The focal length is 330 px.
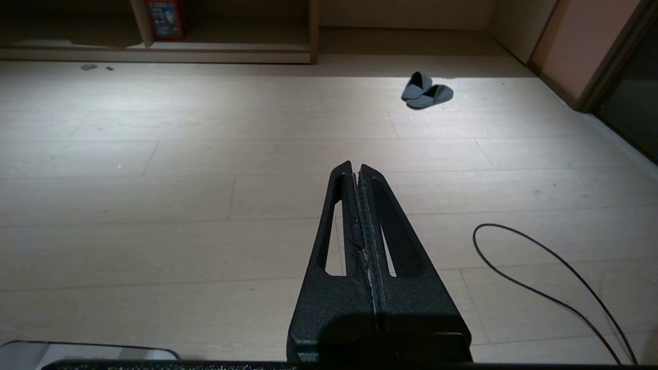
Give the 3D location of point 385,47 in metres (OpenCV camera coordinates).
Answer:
(0.309, -0.788, 1.877)

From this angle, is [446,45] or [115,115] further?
[446,45]

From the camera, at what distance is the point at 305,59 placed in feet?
5.467

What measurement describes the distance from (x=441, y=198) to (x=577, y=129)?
2.618 feet

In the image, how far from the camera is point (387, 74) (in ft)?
5.399

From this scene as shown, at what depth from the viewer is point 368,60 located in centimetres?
173.7

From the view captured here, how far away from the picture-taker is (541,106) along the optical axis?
1503 millimetres

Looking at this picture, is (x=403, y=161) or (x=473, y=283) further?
(x=403, y=161)

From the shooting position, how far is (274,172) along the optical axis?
1.101 m

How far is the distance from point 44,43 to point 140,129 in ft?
2.707

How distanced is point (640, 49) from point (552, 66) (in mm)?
385

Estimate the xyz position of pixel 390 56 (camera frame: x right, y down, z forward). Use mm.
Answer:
(325, -703, 1793)

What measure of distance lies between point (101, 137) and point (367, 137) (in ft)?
3.154

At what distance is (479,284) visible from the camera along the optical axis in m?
0.835

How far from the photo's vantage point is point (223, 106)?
1368 millimetres

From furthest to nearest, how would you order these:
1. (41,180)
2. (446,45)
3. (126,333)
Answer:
1. (446,45)
2. (41,180)
3. (126,333)

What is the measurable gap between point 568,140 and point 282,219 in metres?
1.178

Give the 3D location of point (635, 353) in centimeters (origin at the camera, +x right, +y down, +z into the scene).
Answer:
(67.2, 37.0, 72.9)

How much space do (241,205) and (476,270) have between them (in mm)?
678

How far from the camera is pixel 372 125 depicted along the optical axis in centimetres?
132.4

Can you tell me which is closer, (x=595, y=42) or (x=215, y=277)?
(x=215, y=277)

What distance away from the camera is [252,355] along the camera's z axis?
2.228ft

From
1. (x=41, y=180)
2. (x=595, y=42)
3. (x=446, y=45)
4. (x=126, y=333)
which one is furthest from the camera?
(x=446, y=45)
